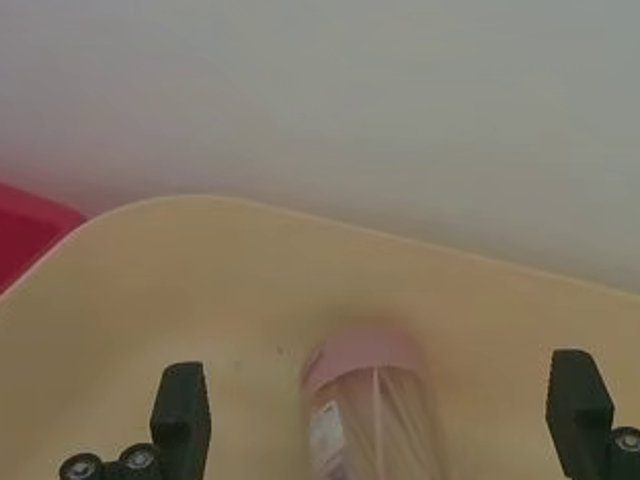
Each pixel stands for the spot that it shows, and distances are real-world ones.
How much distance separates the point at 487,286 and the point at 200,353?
127 mm

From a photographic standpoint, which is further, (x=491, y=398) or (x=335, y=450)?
(x=491, y=398)

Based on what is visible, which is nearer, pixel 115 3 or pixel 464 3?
pixel 464 3

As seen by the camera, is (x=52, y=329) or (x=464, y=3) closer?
(x=464, y=3)

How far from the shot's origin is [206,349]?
34.4 cm

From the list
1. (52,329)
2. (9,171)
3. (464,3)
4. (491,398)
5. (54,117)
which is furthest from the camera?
(9,171)

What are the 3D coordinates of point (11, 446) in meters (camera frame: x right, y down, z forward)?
(-0.105, 0.071, 0.279)

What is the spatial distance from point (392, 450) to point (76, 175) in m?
0.20

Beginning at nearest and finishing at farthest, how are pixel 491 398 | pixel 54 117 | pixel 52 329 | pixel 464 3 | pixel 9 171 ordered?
pixel 464 3 → pixel 52 329 → pixel 491 398 → pixel 54 117 → pixel 9 171

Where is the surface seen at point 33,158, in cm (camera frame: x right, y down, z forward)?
(-13.0, -3.7, 37.0)

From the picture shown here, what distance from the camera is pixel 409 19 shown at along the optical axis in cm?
27.1

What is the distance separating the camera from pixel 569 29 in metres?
0.26

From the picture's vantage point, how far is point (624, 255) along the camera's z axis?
0.969 ft

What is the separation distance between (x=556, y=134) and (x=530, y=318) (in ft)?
0.22

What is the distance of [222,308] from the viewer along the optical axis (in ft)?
1.10

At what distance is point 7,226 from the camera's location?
12.43 inches

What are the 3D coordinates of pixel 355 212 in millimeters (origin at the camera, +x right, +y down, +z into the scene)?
(15, -11, 328)

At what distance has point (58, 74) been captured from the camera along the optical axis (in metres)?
0.34

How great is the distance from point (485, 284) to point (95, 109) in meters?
0.18

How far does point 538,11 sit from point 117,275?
0.18m

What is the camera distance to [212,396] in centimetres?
33.4

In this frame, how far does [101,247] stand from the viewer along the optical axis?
11.88 inches
